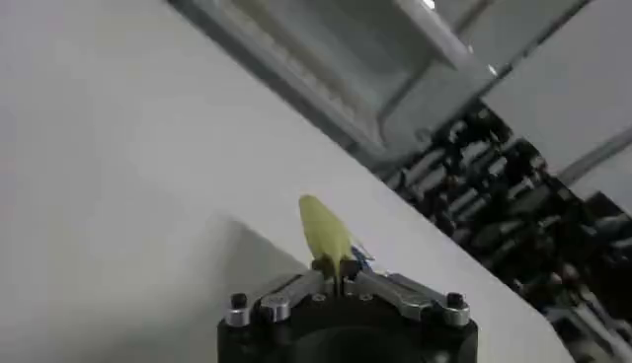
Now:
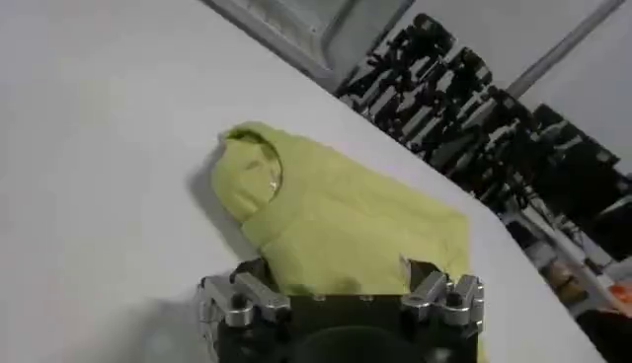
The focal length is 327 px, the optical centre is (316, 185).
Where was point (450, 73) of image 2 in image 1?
[503, 159]
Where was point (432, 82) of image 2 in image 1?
[483, 166]
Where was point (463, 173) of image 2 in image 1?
[509, 258]
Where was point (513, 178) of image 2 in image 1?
[565, 270]
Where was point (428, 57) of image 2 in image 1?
[483, 144]
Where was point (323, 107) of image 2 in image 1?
[388, 209]
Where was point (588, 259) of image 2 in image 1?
out of view
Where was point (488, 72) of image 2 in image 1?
[542, 162]
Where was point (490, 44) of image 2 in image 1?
[543, 129]
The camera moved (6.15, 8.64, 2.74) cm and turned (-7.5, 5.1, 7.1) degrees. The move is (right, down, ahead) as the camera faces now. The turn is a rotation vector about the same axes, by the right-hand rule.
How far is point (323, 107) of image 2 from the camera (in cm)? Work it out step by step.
Same point in image 1: (388, 209)
Lens distortion: small
With the camera's turn undone = (388, 209) rotated by (7.5, -5.1, -7.1) degrees = (358, 159)
Disparity in y = 159 - 107 = 52 px
Pixels from centre = 159 - 185 = -26 px
Depth = (focal length * move down - pixels from centre * move ahead) / disparity = (327 * 8.64 - (-26) * 2.74) / 52 = (2825.28 - (-71.24)) / 52 = 2896.52 / 52 = 55.7 cm
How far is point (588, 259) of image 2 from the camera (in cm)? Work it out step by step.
Same point in image 1: out of view, so can't triangulate
Estimated depth ≈ 156.2 cm
